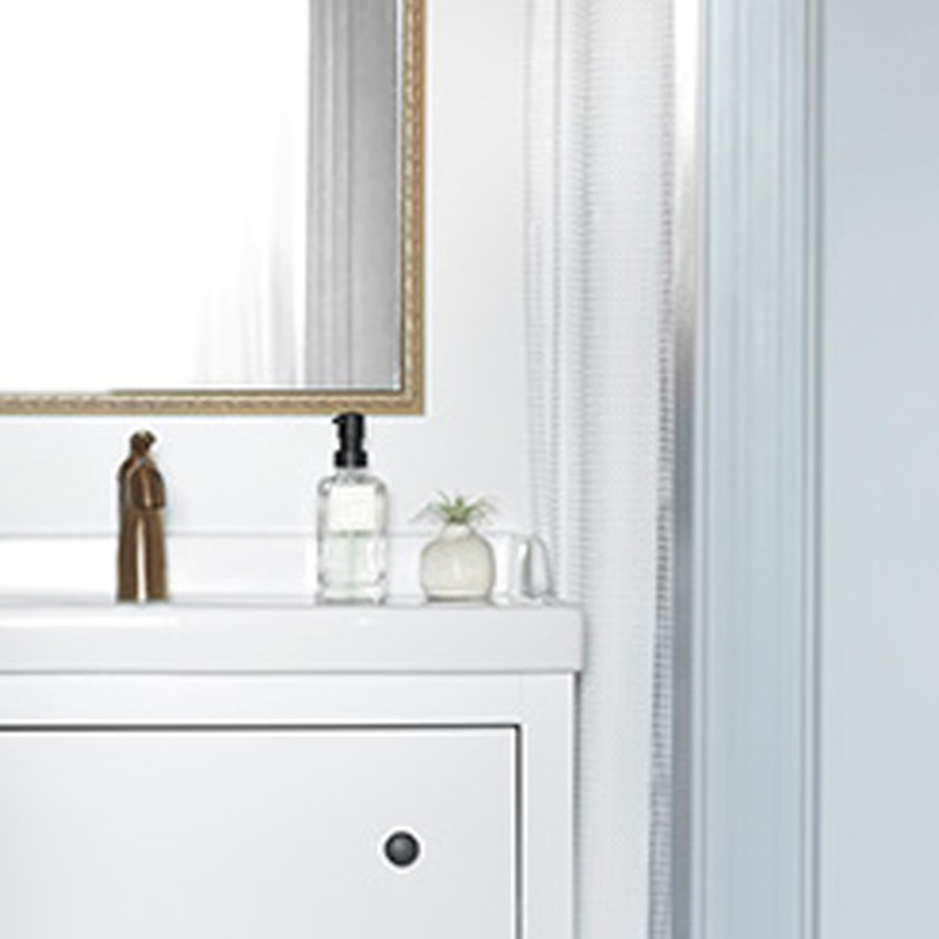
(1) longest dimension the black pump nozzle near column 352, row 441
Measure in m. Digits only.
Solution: 0.05
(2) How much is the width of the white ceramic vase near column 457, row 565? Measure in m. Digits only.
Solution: 0.07
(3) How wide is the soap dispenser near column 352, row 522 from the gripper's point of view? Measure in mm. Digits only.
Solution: 65
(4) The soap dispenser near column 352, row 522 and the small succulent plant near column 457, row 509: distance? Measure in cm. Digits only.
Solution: 10
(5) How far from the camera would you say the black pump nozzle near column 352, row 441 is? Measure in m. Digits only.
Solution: 2.29
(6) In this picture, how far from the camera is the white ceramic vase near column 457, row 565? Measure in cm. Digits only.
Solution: 226
